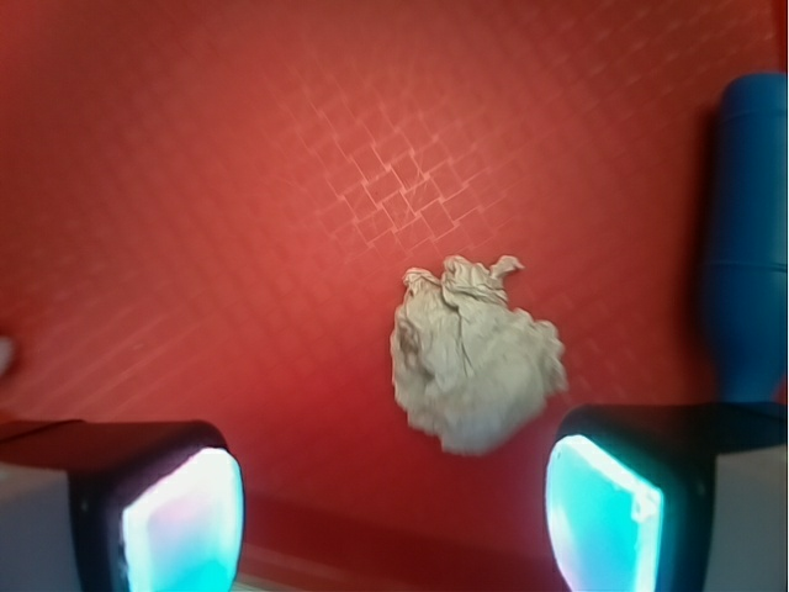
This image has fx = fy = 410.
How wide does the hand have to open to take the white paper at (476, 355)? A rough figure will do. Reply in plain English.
Approximately 5 cm.

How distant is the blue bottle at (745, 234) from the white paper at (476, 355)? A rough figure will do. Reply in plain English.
approx 8 cm

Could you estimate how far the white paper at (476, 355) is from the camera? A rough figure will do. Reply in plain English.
Looks like 10 cm.

